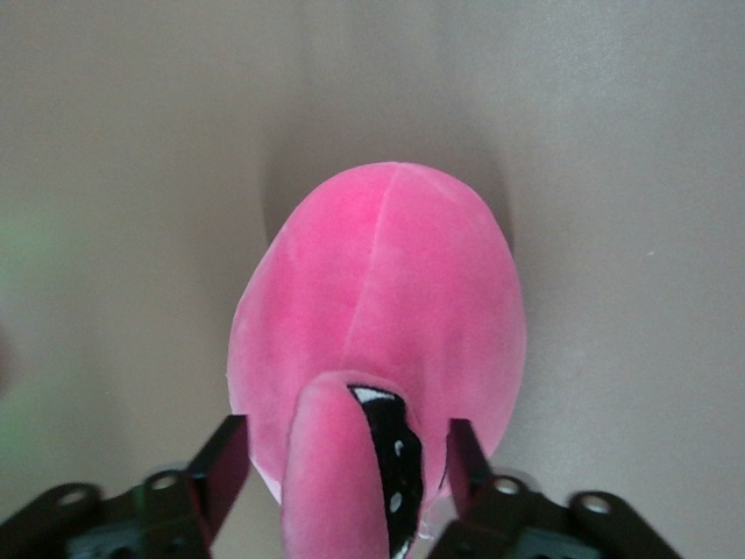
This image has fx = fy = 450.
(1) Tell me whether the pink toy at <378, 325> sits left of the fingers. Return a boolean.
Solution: false
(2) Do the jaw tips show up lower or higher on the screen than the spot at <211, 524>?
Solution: higher
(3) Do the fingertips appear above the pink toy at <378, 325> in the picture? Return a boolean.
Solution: false
